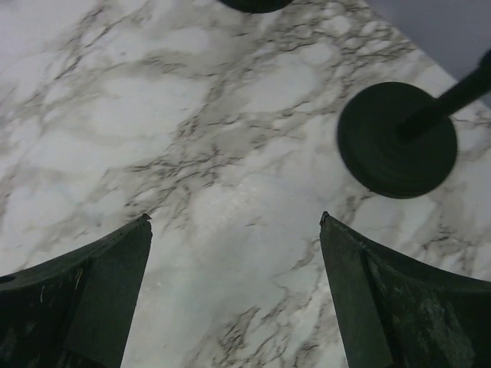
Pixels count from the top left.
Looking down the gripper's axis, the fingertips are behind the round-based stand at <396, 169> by 9.6 centimetres.
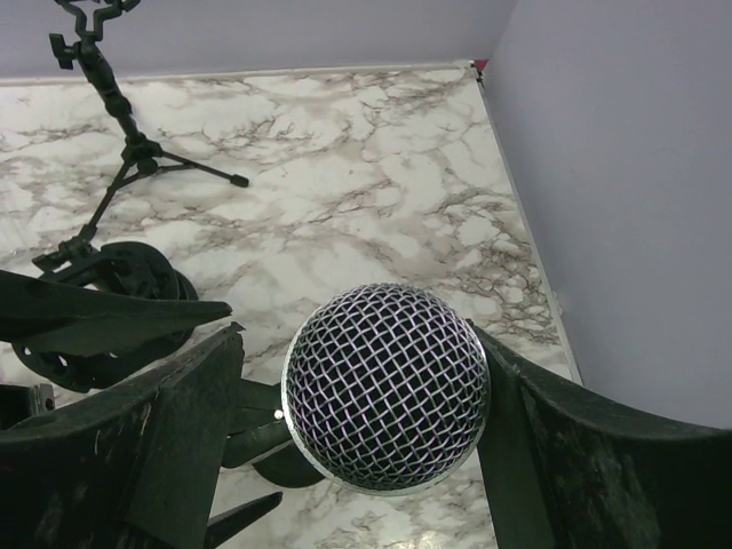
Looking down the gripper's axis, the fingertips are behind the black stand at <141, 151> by 34.2 centimetres.
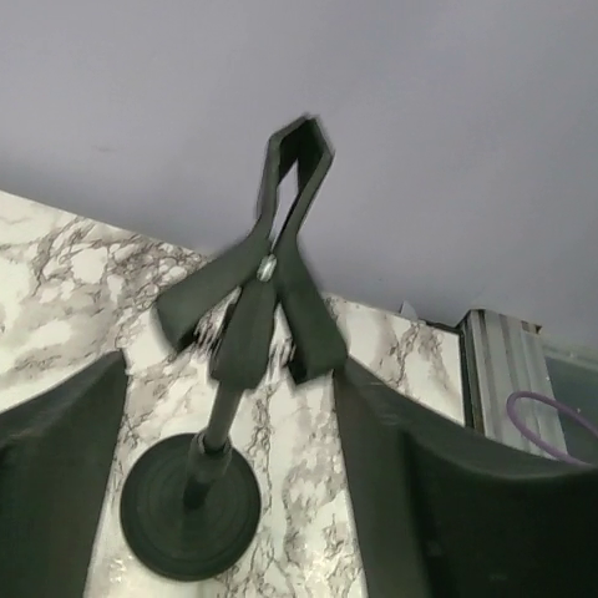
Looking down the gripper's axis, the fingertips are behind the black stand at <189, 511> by 3.7 centimetres.
